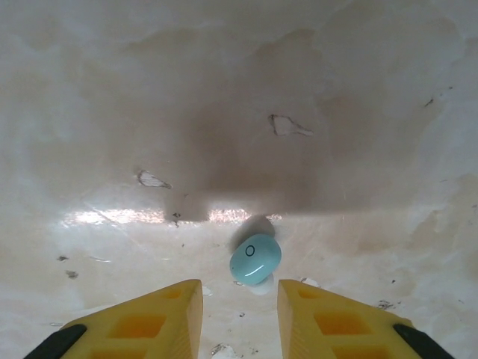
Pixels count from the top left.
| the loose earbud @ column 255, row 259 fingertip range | 1.9 cm |
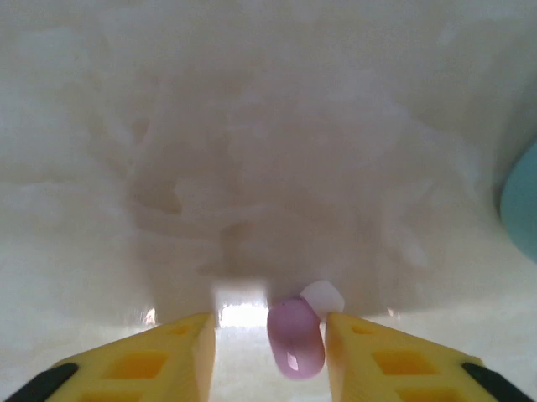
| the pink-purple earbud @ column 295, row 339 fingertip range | 0.9 cm |
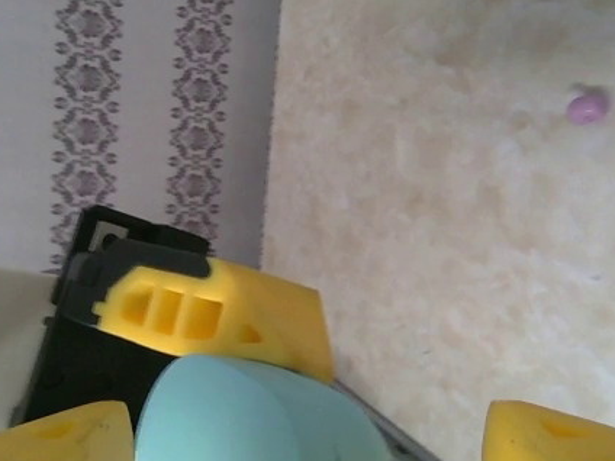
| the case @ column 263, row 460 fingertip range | 1.1 cm |
